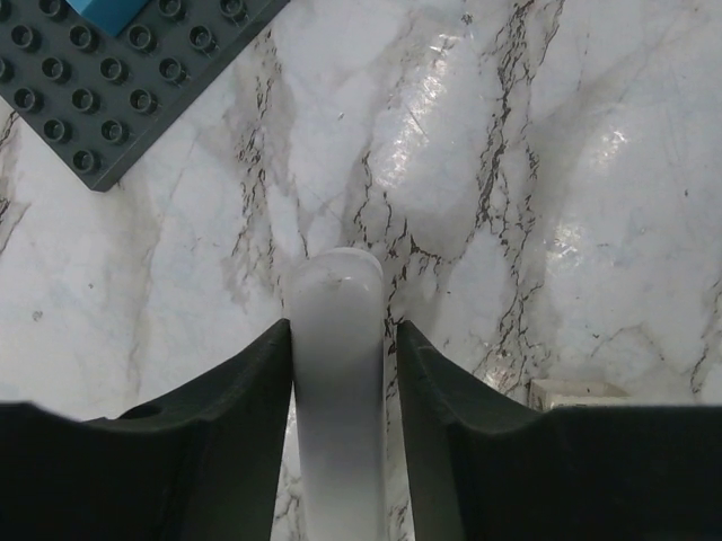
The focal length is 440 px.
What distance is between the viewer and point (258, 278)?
179 mm

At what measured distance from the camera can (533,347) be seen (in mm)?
176

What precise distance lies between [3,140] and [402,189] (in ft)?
0.540

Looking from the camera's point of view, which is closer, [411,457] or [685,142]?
[411,457]

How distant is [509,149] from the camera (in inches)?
6.66

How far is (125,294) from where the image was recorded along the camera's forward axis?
183 millimetres

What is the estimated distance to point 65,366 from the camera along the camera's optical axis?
0.187 meters

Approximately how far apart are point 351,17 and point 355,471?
0.164m

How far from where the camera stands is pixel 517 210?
171 millimetres

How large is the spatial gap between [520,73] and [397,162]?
2.24 inches

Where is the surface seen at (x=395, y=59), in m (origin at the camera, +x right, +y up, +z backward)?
(0.012, 0.083, -0.168)

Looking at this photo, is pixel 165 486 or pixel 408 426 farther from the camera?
pixel 408 426

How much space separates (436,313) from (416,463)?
9.0 centimetres

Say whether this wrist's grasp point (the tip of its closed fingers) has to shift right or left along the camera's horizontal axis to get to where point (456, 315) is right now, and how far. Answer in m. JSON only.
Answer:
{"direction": "right", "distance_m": 0.043}

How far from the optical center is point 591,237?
0.171 m

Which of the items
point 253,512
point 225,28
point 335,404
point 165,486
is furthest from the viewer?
point 225,28

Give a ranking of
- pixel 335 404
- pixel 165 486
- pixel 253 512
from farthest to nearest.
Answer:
pixel 335 404, pixel 253 512, pixel 165 486

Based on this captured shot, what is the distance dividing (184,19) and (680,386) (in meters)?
0.238

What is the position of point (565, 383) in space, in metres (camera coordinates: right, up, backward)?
(0.079, -0.042, -0.173)

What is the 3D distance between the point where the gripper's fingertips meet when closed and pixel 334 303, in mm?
25

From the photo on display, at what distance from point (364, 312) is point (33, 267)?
0.151 m

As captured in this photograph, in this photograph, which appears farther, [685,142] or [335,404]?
[685,142]

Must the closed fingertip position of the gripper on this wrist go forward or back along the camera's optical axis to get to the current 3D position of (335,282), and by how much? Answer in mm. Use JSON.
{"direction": "back", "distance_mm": 24}

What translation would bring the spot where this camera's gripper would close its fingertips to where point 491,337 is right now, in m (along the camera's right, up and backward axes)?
(0.057, -0.006, -0.027)

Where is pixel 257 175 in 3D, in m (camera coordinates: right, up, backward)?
(-0.042, 0.040, -0.175)

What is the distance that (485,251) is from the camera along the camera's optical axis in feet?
0.569

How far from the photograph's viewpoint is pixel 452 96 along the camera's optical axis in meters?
0.168
